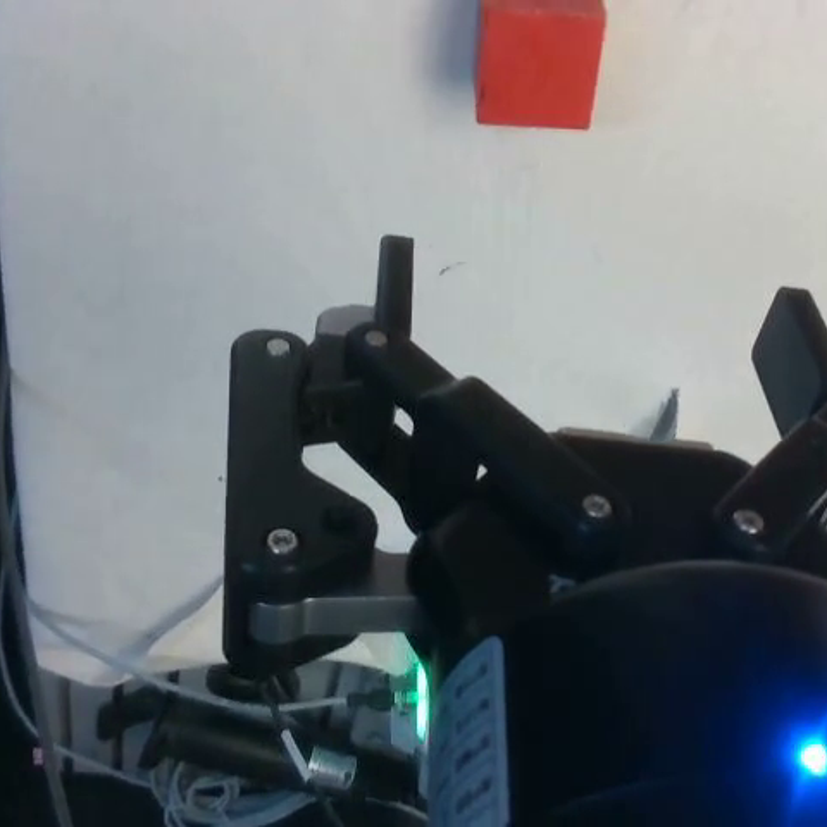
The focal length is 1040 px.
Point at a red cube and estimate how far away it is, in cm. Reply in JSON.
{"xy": [541, 64], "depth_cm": 43.0}
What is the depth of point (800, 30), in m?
0.474
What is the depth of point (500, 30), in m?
0.420
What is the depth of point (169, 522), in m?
0.689
